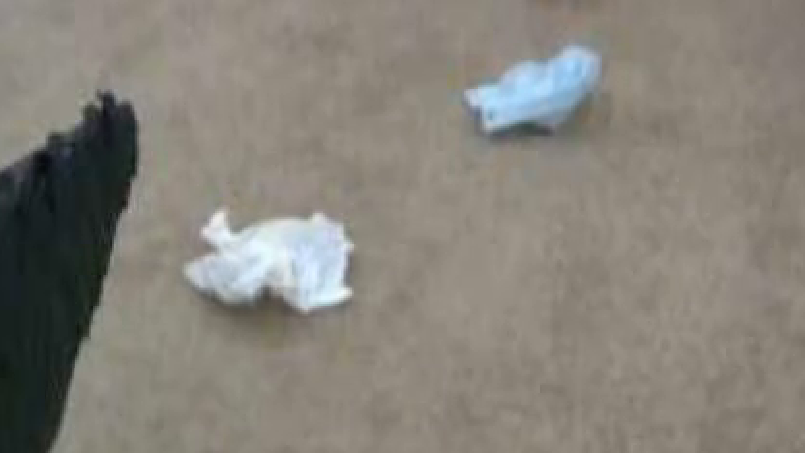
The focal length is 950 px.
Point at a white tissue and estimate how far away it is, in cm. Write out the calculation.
Position in the image: (295, 258)
Endpoints: (200, 258), (347, 264)
Apparent span = sqrt((347 - 200)^2 + (264 - 258)^2) = 147 px
Actual span ≈ 9.6 cm
Distance from the camera = focal length * actual span / apparent span = 950 * 9.6 / 147 = 62.0 cm
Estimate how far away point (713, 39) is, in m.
0.995
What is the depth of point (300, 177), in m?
0.730
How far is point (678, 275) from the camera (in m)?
0.670
